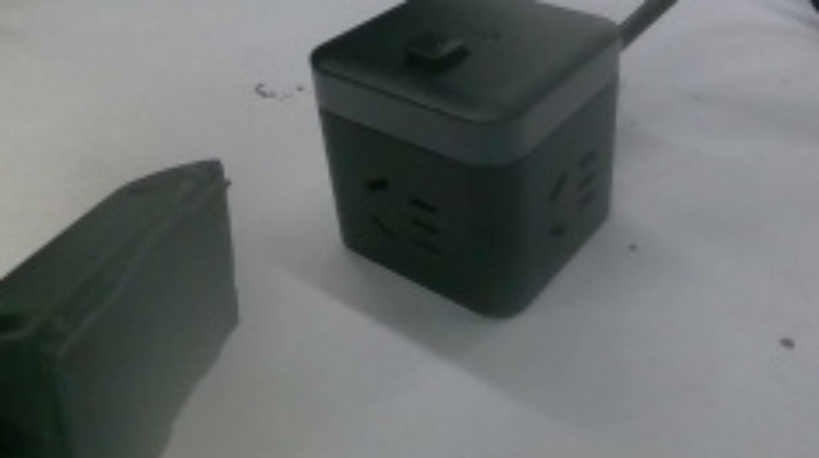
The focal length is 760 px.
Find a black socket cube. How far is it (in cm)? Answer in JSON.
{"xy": [470, 145], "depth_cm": 15.7}
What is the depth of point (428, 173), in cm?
16.9
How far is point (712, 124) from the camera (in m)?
0.256
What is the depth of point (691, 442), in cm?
15.5
